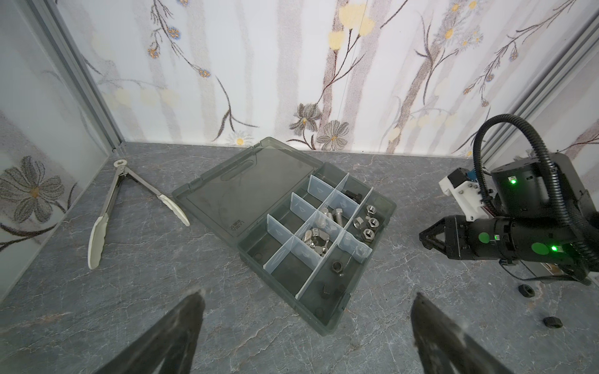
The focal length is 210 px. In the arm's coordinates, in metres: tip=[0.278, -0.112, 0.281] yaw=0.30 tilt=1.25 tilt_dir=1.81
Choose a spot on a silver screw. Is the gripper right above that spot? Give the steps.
Silver screw: at (338, 211)
Spot straight below the gripper: below the image
Offset right in the image: about 0.122 m
Offset up in the image: about 0.255 m
Image right, in the arm's axes = (cos(yaw), sin(yaw)) = (cos(0.30), sin(0.30)) = (0.955, 0.296)
Image up, in the arm's axes = (-sin(yaw), cos(yaw)) = (-0.296, 0.955)
Move = offset right * image right + offset up * image up = 0.122 * (0.955, 0.296) + 0.255 * (-0.296, 0.955) = (0.041, 0.280) m
New position = tip + move = (0.278, -0.112) + (0.041, 0.280) = (0.319, 0.168) m
Length of the move = sqrt(0.041^2 + 0.280^2) = 0.283 m
Lined up (within 0.02 m)? 0.283 >= 0.02, so no
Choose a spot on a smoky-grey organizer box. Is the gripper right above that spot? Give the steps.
Smoky-grey organizer box: at (260, 198)
Spot straight below the gripper: below the image
Offset right in the image: about -0.050 m
Offset up in the image: about 0.289 m
Image right, in the arm's axes = (cos(yaw), sin(yaw)) = (cos(0.30), sin(0.30)) = (0.955, 0.296)
Image up, in the arm's axes = (-sin(yaw), cos(yaw)) = (-0.296, 0.955)
Move = offset right * image right + offset up * image up = -0.050 * (0.955, 0.296) + 0.289 * (-0.296, 0.955) = (-0.133, 0.261) m
New position = tip + move = (0.278, -0.112) + (-0.133, 0.261) = (0.145, 0.149) m
Length of the move = sqrt((-0.133)^2 + 0.261^2) = 0.293 m
Lined up (within 0.02 m)? 0.293 >= 0.02, so no
